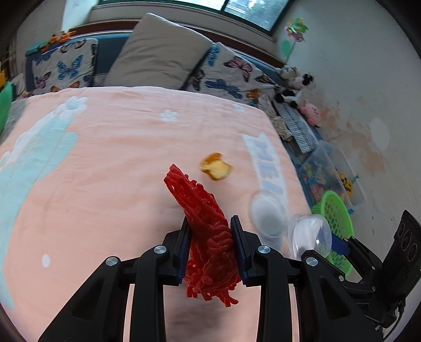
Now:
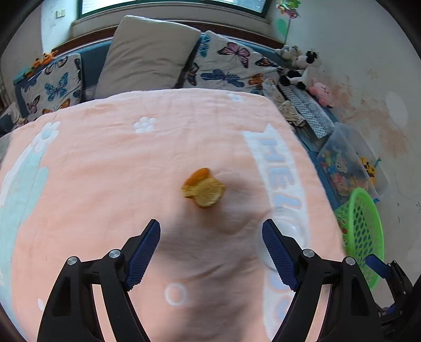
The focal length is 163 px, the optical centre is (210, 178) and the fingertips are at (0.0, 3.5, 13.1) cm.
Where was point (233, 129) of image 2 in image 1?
[235, 131]
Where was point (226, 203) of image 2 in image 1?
[230, 180]
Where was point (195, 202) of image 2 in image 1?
[209, 175]
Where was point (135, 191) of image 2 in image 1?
[165, 161]
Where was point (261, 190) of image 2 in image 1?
[254, 176]
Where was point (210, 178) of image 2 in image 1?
[220, 161]
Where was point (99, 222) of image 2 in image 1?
[132, 181]
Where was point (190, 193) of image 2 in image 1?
[206, 168]
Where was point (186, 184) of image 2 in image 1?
[205, 161]
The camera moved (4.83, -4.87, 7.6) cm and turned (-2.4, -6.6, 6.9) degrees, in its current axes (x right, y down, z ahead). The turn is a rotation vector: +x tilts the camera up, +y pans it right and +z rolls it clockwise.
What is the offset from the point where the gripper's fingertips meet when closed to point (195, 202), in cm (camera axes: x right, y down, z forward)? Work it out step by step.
Match in image 1: (209, 175)
Lens distortion: small
With the camera's turn undone = (209, 175) rotated by (2.4, 6.6, -6.9) degrees = (227, 167)
Parallax in y = 167 - 202 = -35 px
Pixels from centre = 167 - 178 = -11 px
Depth = (focal length · move down - pixels from centre · move ahead) / parallax = (163 · (-4.87) - (-11) · 7.6) / (-35) = (-793.81 - (-83.6)) / (-35) = -710.21 / (-35) = 20.3 cm
Right of the camera = (x - centre x) · depth / focal length = (195 - 210) · 20.3 / 163 = -1.9 cm
Down from the camera = (y - centre y) · depth / focal length = (202 - 178) · 20.3 / 163 = 3.0 cm
From the fingertips = (right, down, depth) - fingertips = (-1.9, 3.0, 20.3) - (0.0, 3.5, 13.1) = (-1.9, -0.5, 7.2) cm
Would the fingertips close on that exact spot? no
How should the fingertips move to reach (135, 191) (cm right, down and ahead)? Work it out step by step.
Match in image 1: (165, 161)
Lens distortion: too large to triangulate
Depth ≈ 19.6 cm
Right of the camera ≈ -9.7 cm
Down from the camera ≈ 1.6 cm
From the fingertips = (right, down, depth) - fingertips = (-9.7, 1.6, 19.6) - (0.0, 3.5, 13.1) = (-9.7, -1.9, 6.5) cm
Would the fingertips close on that exact spot? no
